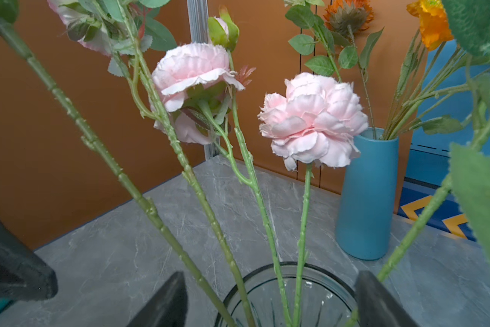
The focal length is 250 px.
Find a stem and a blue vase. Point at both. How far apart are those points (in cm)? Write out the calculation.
Stem: at (308, 175), depth: about 19.0 cm
Blue vase: at (370, 178), depth: about 41.7 cm
Gap in the image plane: about 14.1 cm
Depth gap = 41.7 - 19.0 = 22.7 cm
Straight-line distance = sqrt(gap in the image plane^2 + depth gap^2) = sqrt(14.1^2 + 22.7^2) = 26.7 cm
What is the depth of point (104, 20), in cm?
19.7
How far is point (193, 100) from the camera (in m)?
0.189
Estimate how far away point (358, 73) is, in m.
0.572
